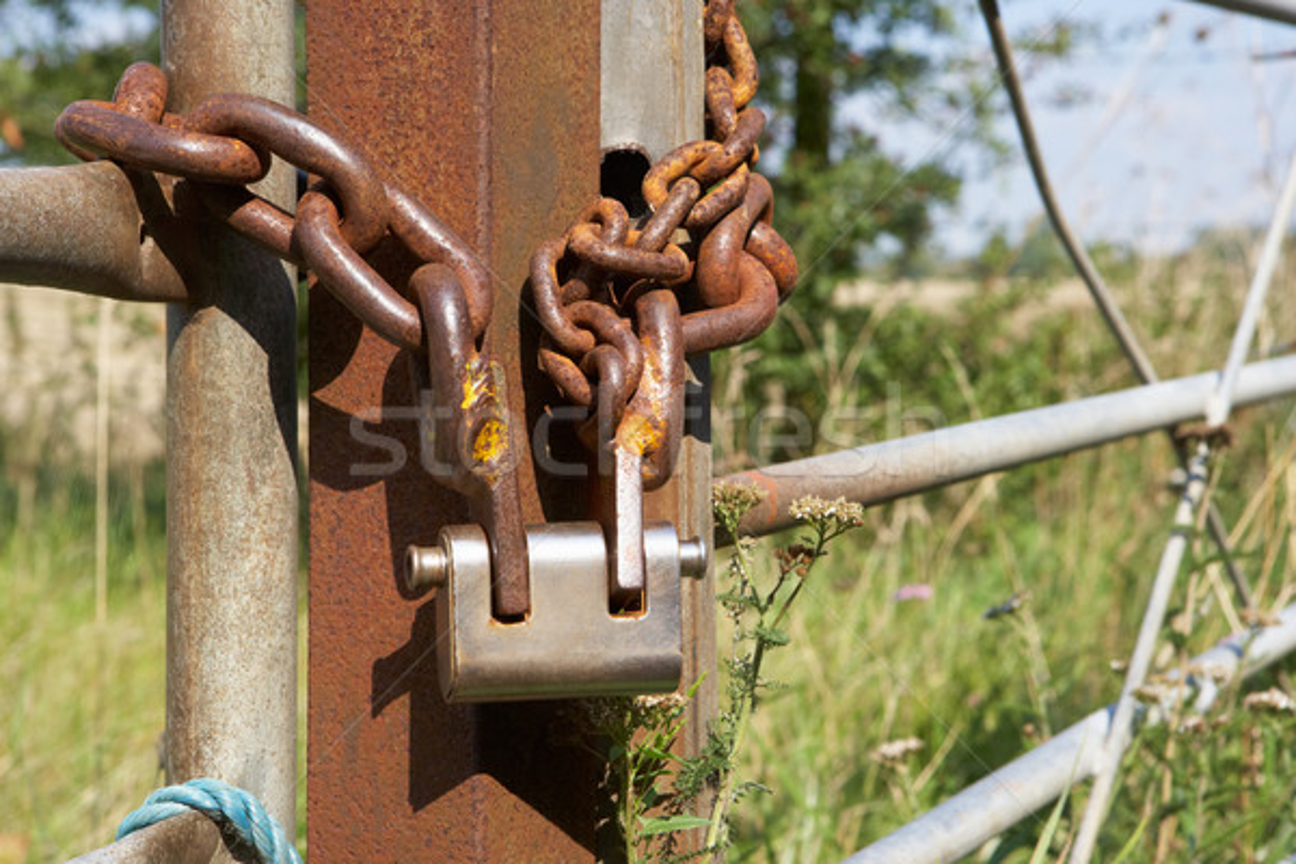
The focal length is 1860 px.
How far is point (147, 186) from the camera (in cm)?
59.9
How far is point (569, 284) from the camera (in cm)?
62.1
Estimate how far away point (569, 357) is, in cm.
61.3
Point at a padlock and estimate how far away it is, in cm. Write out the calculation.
Location: (556, 616)
Endpoints: (437, 616), (681, 614)
Apparent span = √((681 - 437)² + (616 - 614)²) = 244 px
True span ≈ 7.8 cm
Depth = focal length × true span / apparent span = 1860 × 7.8 / 244 = 59.5 cm
